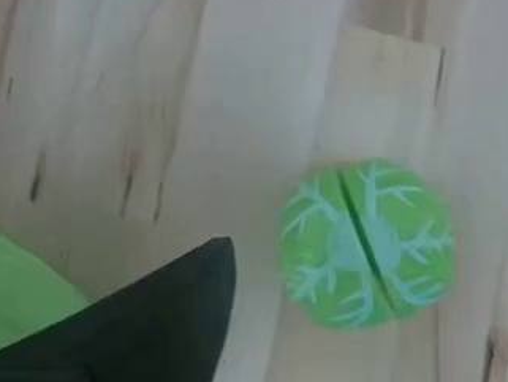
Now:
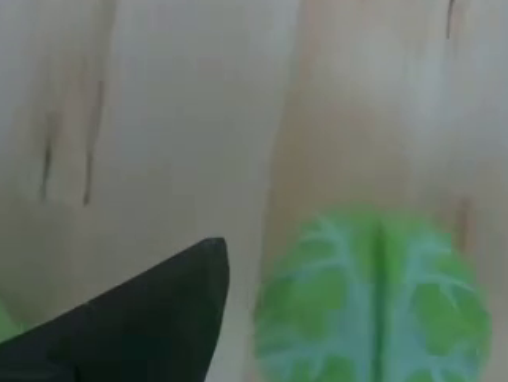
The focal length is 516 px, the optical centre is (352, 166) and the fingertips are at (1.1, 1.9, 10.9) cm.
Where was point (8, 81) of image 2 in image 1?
[105, 124]
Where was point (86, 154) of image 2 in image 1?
[158, 183]
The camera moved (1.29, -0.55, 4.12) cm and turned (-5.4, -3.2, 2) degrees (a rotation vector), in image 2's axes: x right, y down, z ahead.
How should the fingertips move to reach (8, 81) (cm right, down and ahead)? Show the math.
In image 1: (105, 124)
Lens distortion: small
Without the rotation = (105, 124) rotated by (5.4, 3.2, -2) degrees = (135, 84)
Disparity in x = 135 - 8 = 127 px
Pixels from centre = 135 - 352 = -217 px
Depth = (focal length * move right - pixels from centre * move ahead) / disparity = (516 * 1.29 - (-217) * 4.12) / 127 = (665.64 - (-894.04)) / 127 = 1559.68 / 127 = 12.3 cm
Right of the camera = (x - centre x) * depth / focal length = (8 - 352) * 12.3 / 516 = -8.2 cm
Down from the camera = (y - centre y) * depth / focal length = (81 - 166) * 12.3 / 516 = -2.0 cm
Offset = (right, down, depth) - fingertips = (-8.2, -2.0, 12.3) - (1.1, 1.9, 10.9) = (-9.3, -3.9, 1.4) cm
Between the fingers? no
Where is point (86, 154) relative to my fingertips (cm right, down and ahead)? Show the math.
In image 1: (158, 183)
Lens distortion: small
Without the rotation = (158, 183) rotated by (5.4, 3.2, -2) degrees = (190, 141)
Disparity in x = 190 - 86 = 104 px
Pixels from centre = 190 - 352 = -162 px
Depth = (focal length * move right - pixels from centre * move ahead) / disparity = (516 * 1.29 - (-162) * 4.12) / 104 = (665.64 - (-667.44)) / 104 = 1333.08 / 104 = 12.8 cm
Right of the camera = (x - centre x) * depth / focal length = (86 - 352) * 12.8 / 516 = -6.6 cm
Down from the camera = (y - centre y) * depth / focal length = (154 - 166) * 12.8 / 516 = -0.3 cm
Offset = (right, down, depth) - fingertips = (-6.6, -0.3, 12.8) - (1.1, 1.9, 10.9) = (-7.7, -2.2, 1.9) cm
Between the fingers? no
